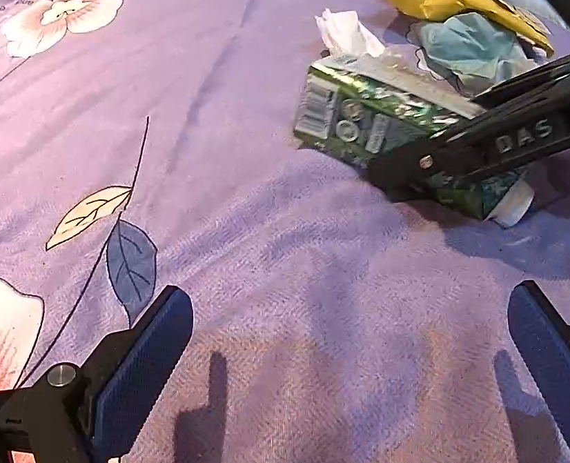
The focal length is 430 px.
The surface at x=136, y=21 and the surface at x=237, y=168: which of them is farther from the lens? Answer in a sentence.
The surface at x=136, y=21 is further.
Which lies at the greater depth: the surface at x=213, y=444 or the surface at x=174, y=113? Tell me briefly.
Looks like the surface at x=174, y=113.
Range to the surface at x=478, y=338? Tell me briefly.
Close to 6.0 inches.
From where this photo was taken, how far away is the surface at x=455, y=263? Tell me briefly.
Looks like 7.0 inches.
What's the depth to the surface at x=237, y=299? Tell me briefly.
About 6.8 inches from the camera.
